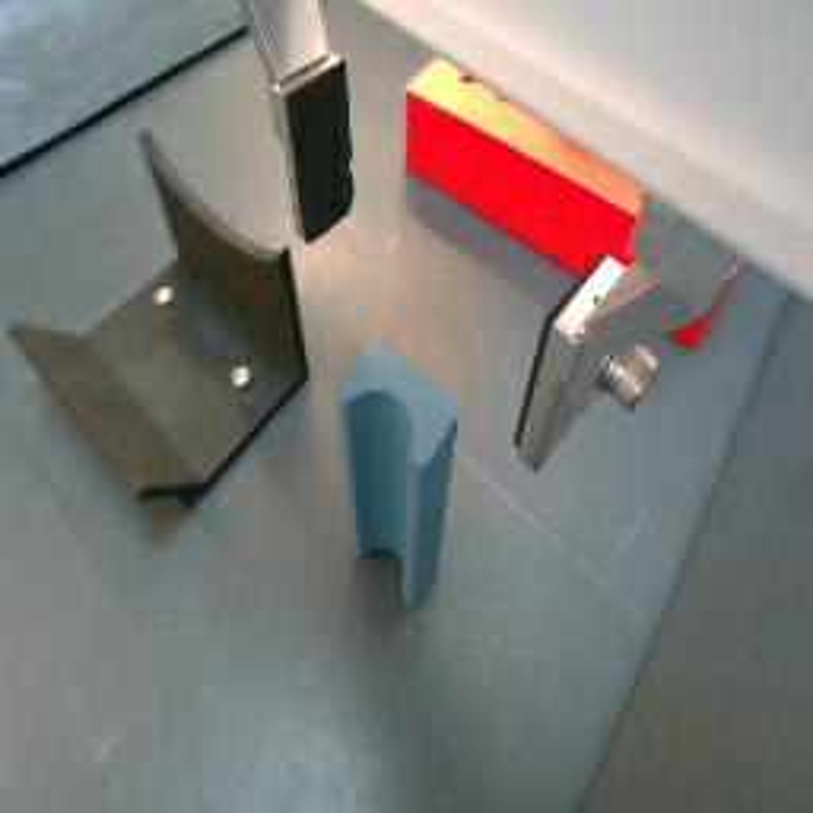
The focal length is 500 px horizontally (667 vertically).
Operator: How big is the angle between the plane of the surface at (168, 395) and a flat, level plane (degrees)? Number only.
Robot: 1
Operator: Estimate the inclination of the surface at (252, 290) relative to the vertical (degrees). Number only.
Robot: 0
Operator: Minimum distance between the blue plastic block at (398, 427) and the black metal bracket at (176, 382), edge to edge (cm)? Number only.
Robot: 8
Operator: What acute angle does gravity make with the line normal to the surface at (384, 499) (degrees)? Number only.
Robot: 90
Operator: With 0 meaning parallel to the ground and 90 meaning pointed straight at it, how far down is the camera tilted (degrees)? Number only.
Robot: 54
